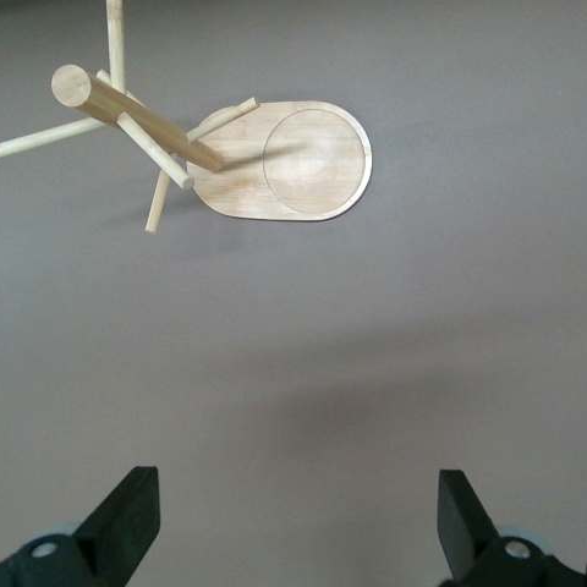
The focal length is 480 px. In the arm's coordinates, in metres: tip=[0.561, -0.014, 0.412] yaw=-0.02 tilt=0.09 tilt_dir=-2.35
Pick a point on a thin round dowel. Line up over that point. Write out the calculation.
Thin round dowel: at (129, 125)
Spot straight below the gripper: (343, 297)
Error right in the image ≈ -0.132 m
Error up in the image ≈ 0.155 m
Image right, in the arm's axes = (cos(yaw), sin(yaw)) = (cos(-0.02), sin(-0.02)) = (1.000, -0.020)
Image up, in the arm's axes = (-sin(yaw), cos(yaw)) = (0.020, 1.000)
Move = error right * image right + error up * image up = -0.132 * (1.000, -0.020) + 0.155 * (0.020, 1.000) = (-0.129, 0.158) m
New position = tip + move = (0.561, -0.014) + (-0.129, 0.158) = (0.432, 0.144) m
Distance to move = sqrt((-0.129)^2 + 0.158^2) = 0.204 m
Lined up to begin with (within 0.02 m)? 0.204 >= 0.02, so no
